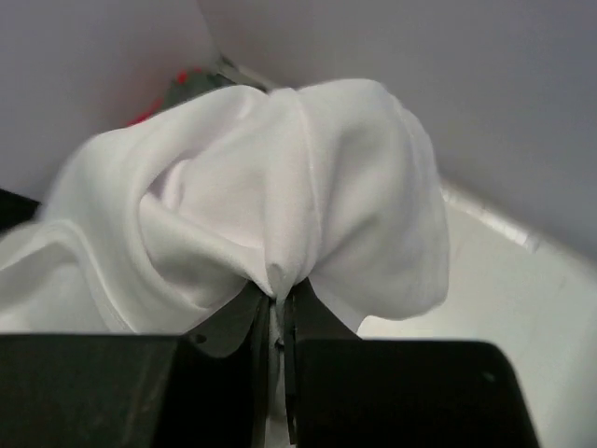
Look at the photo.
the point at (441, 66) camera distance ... 43.0 cm
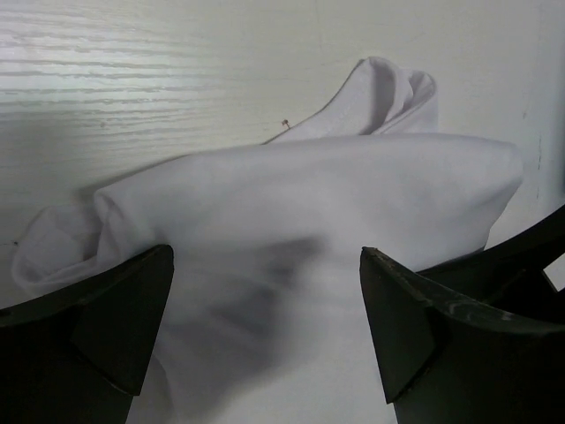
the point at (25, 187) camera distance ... 12.2 cm
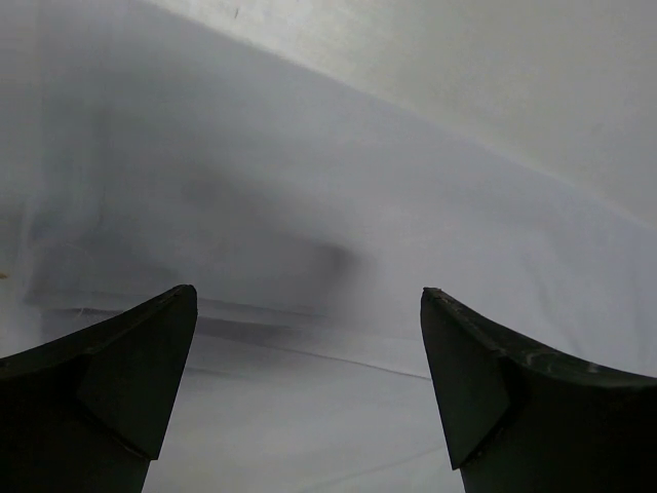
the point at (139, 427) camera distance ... 10.5 cm
